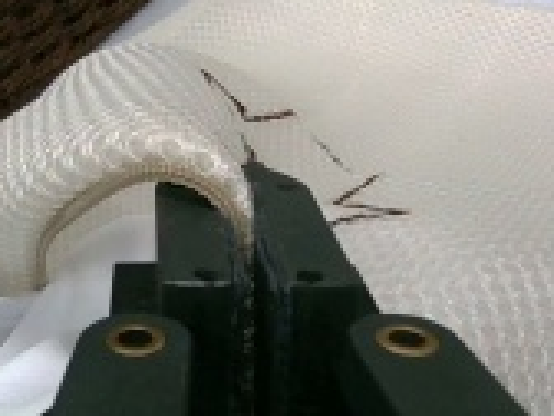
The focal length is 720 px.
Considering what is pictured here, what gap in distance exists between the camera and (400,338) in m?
0.076

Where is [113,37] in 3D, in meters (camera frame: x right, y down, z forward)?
(-0.083, -0.086, 0.352)

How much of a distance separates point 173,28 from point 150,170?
0.854ft

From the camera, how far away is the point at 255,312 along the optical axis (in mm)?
89

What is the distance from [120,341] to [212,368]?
14mm

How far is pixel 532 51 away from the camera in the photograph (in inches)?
12.20

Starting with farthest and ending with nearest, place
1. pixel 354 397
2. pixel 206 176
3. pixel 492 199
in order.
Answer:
pixel 492 199, pixel 206 176, pixel 354 397

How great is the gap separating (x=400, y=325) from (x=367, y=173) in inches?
7.84

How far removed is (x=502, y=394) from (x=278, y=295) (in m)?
0.024

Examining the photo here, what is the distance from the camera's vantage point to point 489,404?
2.59 inches

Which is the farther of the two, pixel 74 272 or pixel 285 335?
pixel 74 272

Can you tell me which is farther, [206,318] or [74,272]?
[74,272]

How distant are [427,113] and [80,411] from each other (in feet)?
0.822

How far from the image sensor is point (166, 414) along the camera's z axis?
0.200ft

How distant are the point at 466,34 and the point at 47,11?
7.22 inches

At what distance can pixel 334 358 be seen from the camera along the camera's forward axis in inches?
3.18

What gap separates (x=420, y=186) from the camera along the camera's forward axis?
10.47 inches

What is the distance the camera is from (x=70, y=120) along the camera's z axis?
0.413 ft

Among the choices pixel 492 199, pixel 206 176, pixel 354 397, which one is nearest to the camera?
pixel 354 397

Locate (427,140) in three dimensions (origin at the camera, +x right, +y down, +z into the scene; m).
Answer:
(0.055, -0.026, 0.283)

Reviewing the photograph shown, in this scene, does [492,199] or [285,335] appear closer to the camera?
[285,335]

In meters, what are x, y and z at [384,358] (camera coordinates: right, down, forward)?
(0.010, 0.014, 0.071)

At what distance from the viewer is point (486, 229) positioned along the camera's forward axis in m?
0.250
